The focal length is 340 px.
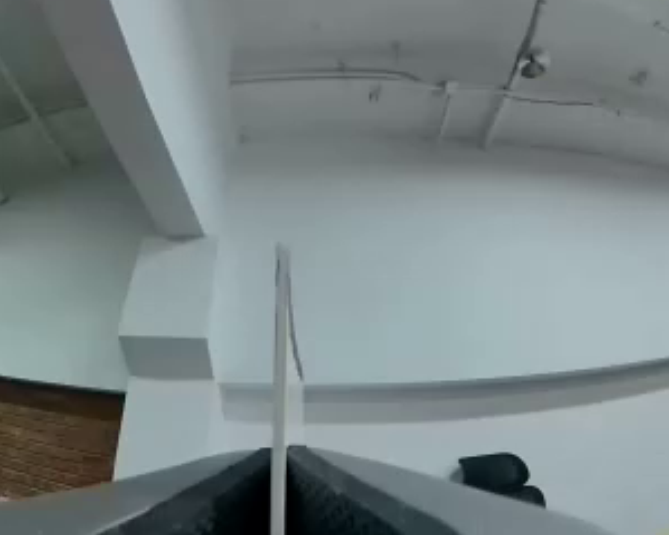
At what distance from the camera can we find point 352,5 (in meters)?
1.751

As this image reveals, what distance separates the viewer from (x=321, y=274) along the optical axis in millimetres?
1685

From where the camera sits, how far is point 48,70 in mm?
1647

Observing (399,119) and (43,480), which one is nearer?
(43,480)

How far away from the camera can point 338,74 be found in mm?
1910

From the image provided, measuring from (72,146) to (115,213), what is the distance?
32.38 inches

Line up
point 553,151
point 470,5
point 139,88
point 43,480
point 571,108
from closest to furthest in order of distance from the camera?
point 139,88
point 43,480
point 470,5
point 571,108
point 553,151

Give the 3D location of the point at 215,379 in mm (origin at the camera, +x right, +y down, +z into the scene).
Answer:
(-501, 483, 1343)

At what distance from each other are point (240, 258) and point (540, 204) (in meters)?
1.865

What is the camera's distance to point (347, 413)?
148.2 cm

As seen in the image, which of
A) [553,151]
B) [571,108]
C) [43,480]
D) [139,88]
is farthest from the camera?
[553,151]

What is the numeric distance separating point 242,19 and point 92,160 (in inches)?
62.15

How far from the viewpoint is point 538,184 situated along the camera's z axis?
7.005 ft

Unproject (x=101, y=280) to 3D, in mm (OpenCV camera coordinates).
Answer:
(-1319, 69, 1650)

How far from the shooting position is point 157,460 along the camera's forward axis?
1.135m

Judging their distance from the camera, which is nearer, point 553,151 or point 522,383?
point 522,383

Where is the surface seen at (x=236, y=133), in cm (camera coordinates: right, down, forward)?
(-65.3, -92.8, 216.6)

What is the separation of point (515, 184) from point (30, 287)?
3174 millimetres

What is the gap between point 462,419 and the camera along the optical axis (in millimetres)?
1485

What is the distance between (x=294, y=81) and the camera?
6.303 feet

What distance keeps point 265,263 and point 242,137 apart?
1.079 meters

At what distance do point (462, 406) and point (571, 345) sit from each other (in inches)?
25.12

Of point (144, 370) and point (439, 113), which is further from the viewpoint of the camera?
point (439, 113)
